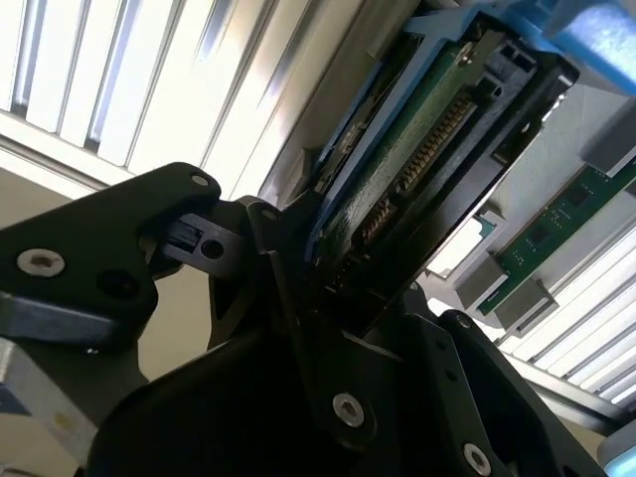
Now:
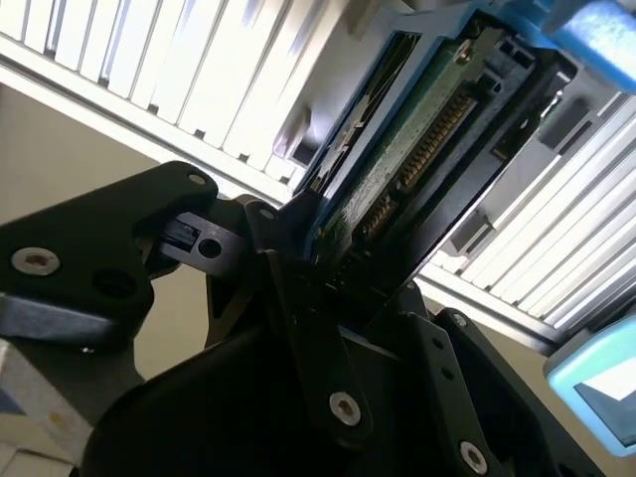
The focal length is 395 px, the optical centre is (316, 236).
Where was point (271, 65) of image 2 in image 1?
[256, 91]
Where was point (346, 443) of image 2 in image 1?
on the gripper
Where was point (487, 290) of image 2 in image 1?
[531, 362]
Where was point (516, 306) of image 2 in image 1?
[565, 380]
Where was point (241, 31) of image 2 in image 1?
[213, 45]
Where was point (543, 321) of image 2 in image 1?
[598, 396]
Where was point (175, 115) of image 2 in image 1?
[128, 158]
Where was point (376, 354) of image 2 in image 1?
on the gripper
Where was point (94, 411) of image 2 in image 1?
on the gripper
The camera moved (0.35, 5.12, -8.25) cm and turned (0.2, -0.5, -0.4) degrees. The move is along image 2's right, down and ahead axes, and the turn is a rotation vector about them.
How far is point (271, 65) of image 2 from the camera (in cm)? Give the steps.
Same point in image 1: (256, 91)
Lens distortion: small
Without the rotation = (256, 91) rotated by (-0.2, 0.5, 0.4) degrees = (261, 92)
Parallax in y = 92 - 65 = 27 px
Pixels from centre = 92 - 236 = -144 px
Depth = (focal length · move down - pixels from centre · move ahead) / parallax = (395 · 5.12 - (-144) · (-8.25)) / 27 = (2022.4 - 1188) / 27 = 834.4 / 27 = 30.9 cm
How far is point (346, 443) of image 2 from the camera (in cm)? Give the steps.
Same point in image 1: it moves with the camera, so can't triangulate
Depth by eye ≈ 6.1 cm
